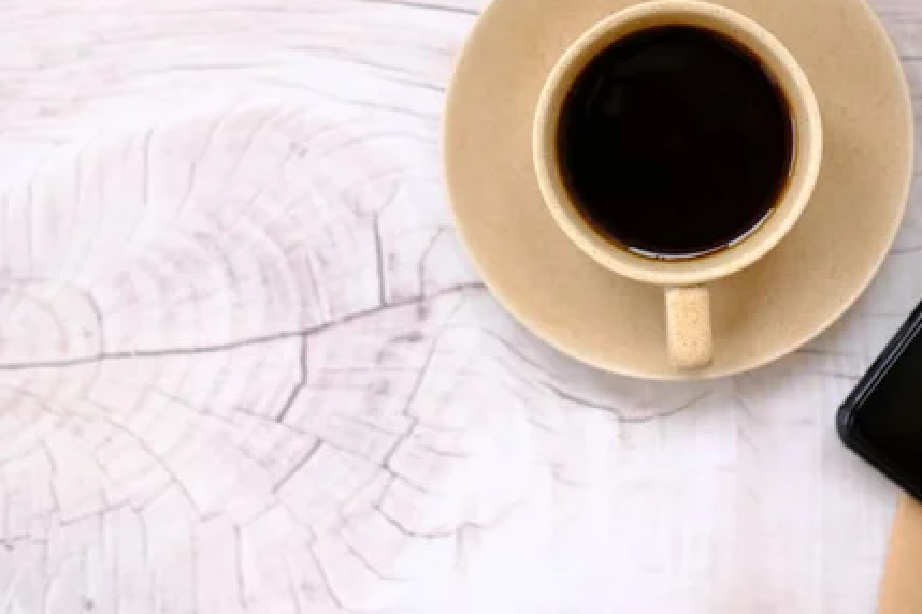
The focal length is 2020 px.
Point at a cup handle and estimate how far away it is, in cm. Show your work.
Location: (688, 327)
Edges: (684, 286), (693, 368)
Size in the image = √((693 - 684)² + (368 - 286)²) = 82 px
True size ≈ 2.4 cm
Distance = focal length · true size / size in the image = 2020 · 2.4 / 82 = 59.1 cm
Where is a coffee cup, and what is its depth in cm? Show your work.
Location: (675, 151)
Edges: (671, 1), (688, 366)
Size in the image = √((688 - 671)² + (366 - 1)²) = 365 px
True size ≈ 11.6 cm
Distance = focal length · true size / size in the image = 2020 · 11.6 / 365 = 64.2 cm
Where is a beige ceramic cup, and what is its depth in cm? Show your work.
Location: (701, 267)
Edges: (675, 1), (688, 366)
Size in the image = √((688 - 675)² + (366 - 1)²) = 365 px
True size ≈ 11.1 cm
Distance = focal length · true size / size in the image = 2020 · 11.1 / 365 = 61.4 cm
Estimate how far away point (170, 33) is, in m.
0.690
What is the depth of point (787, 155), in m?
0.637
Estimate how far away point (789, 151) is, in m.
0.636
